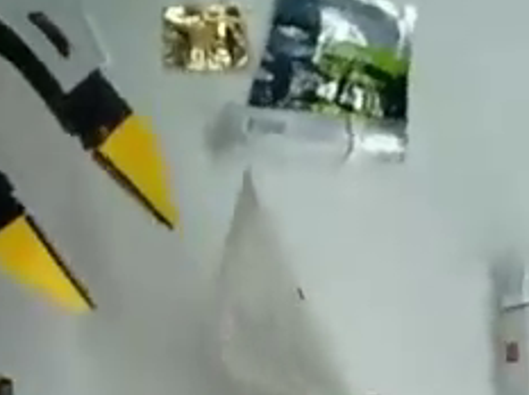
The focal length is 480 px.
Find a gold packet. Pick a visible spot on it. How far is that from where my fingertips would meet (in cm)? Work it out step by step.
Where the fingertips would meet: at (320, 369), depth ≈ 12.8 cm
Gold packet: at (205, 35), depth ≈ 35.7 cm
Forward = object depth − fingertip depth = 35.7 − 12.8 = 22.9 cm
Right of the fingertips ≈ -6.9 cm
Down from the fingertips ≈ -16.1 cm
Total distance = √(forward² + right² + down²) = √(22.9² + (-6.9)² + (-16.1)²) = 28.8 cm
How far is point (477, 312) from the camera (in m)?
0.300
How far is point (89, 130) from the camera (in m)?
0.167
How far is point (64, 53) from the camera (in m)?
0.162
